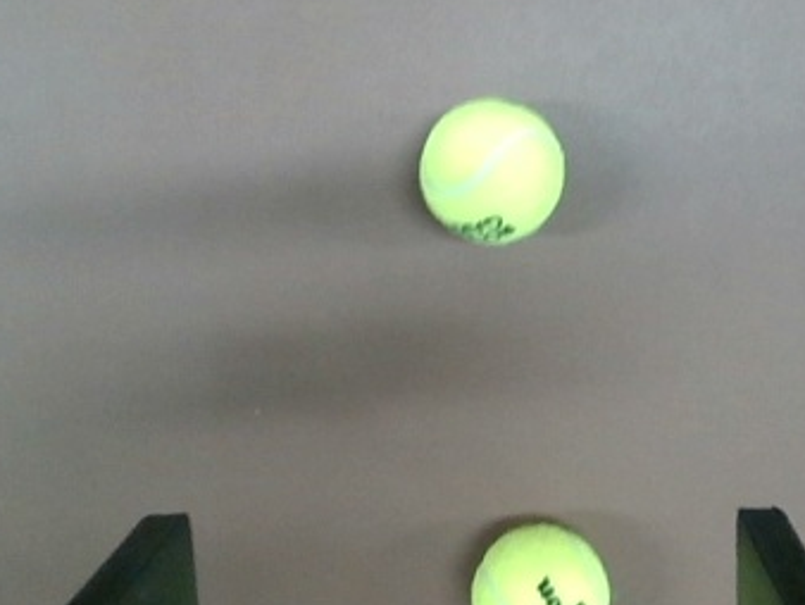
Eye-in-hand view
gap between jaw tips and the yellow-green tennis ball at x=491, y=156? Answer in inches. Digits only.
10.3
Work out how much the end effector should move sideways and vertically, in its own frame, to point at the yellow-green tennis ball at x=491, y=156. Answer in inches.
0.1 to the left; 1.9 up
